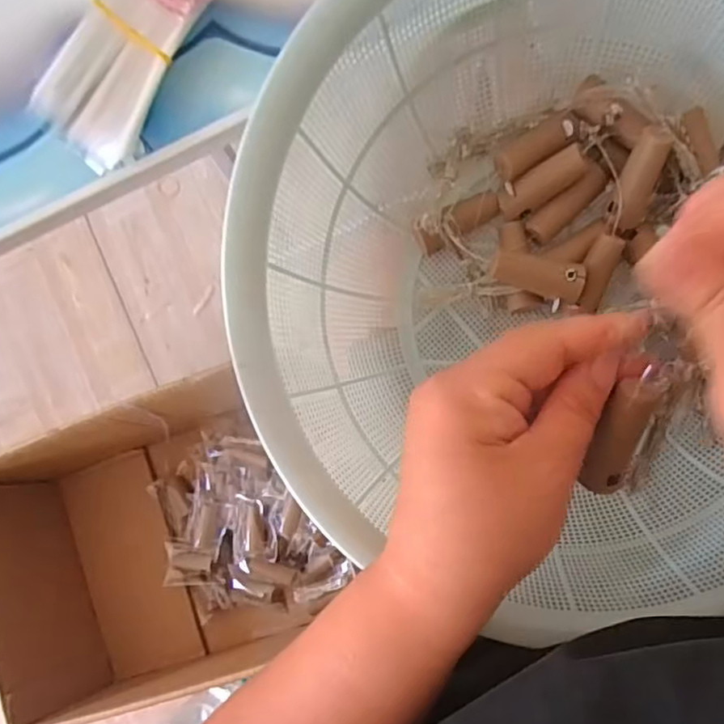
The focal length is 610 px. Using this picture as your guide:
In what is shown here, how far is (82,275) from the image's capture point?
0.985 meters

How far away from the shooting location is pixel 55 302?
999 millimetres

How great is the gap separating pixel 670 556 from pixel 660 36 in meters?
0.272

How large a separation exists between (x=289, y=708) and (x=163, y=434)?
536 millimetres

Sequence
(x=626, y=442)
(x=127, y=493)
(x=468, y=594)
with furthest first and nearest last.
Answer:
(x=127, y=493) > (x=626, y=442) > (x=468, y=594)

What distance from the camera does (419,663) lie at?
0.693ft

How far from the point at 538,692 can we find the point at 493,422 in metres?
0.096

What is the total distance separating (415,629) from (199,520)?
541 millimetres

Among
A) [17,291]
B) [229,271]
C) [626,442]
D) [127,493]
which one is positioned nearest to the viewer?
[626,442]

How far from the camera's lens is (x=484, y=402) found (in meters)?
0.203

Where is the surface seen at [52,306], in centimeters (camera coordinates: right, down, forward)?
(-45.1, -7.2, 99.7)

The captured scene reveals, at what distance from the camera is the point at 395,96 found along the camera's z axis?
1.112ft

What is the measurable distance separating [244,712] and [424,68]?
1.036 ft

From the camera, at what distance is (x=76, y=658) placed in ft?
2.316

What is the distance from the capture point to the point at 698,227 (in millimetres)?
196

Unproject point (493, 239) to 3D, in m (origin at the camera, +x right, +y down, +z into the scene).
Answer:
(0.080, -0.071, 0.375)

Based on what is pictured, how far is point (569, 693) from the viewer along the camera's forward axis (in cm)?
18.6

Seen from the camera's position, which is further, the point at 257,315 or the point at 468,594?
the point at 257,315

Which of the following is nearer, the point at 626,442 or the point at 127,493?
the point at 626,442

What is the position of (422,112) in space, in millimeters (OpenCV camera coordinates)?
(35, -131, 355)

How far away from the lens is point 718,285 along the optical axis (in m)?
0.195

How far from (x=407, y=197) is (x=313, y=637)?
25.4 centimetres

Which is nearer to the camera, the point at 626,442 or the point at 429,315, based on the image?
the point at 626,442
